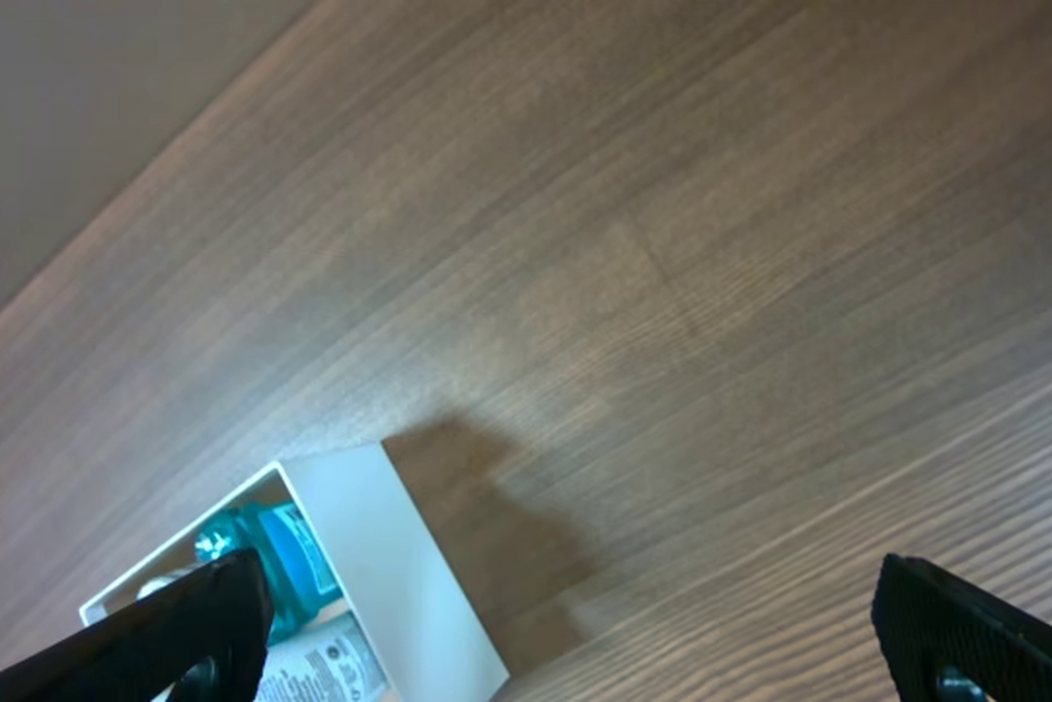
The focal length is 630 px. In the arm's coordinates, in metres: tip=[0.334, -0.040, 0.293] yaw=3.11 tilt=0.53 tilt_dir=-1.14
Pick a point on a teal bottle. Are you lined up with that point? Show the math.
Teal bottle: at (258, 527)
Going straight down, the gripper lands at: (716, 425)
Gap right in the picture ~ -0.242 m
Gap up in the picture ~ -0.056 m
Picture right, in the arm's axes = (cos(yaw), sin(yaw)) = (cos(3.11), sin(3.11)) = (-1.000, 0.032)
Picture up, in the arm's axes = (-sin(yaw), cos(yaw)) = (-0.032, -1.000)
Move = gap right * picture right + gap up * picture up = -0.242 * (-1.000, 0.032) + (-0.056) * (-0.032, -1.000) = (0.244, 0.048) m
Target = tip + move = (0.334, -0.040) + (0.244, 0.048) = (0.578, 0.008) m
Distance to move = sqrt(0.244**2 + 0.048**2) = 0.249 m
Lined up (within 0.02 m)? 0.249 >= 0.02, so no
